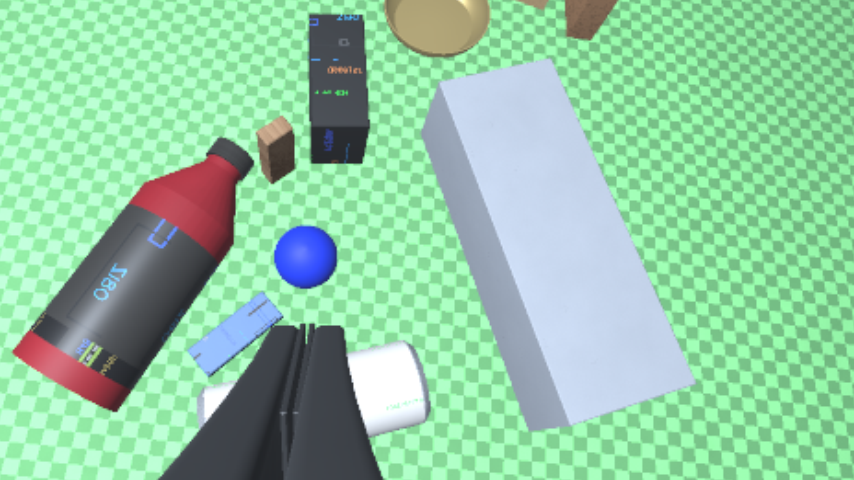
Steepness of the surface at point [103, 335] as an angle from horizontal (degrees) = 23
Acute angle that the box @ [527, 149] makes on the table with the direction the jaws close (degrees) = 73
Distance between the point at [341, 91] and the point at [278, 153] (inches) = 2.4
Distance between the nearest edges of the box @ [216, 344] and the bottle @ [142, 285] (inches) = 0.6
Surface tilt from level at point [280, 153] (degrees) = 90
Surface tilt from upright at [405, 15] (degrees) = 89
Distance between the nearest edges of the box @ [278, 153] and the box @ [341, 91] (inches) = 0.5
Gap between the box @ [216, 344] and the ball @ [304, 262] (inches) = 0.7
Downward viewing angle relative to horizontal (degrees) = 68
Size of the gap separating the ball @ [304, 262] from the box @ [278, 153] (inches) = 1.8
